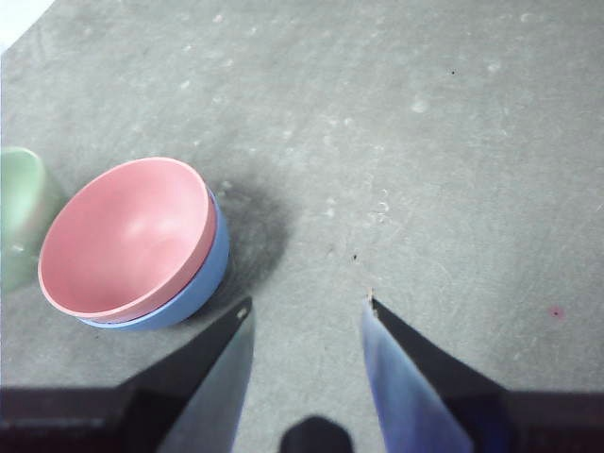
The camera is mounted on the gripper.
Operator: If the green bowl near column 32, row 222 were dragged vertically to the bottom of the photo, would the bottom-left quarter contain it?
Robot: yes
Operator: Would a gripper entering from the left border of the photo reach the blue bowl near column 206, row 280 sooner than one entering from the right border?
Robot: yes
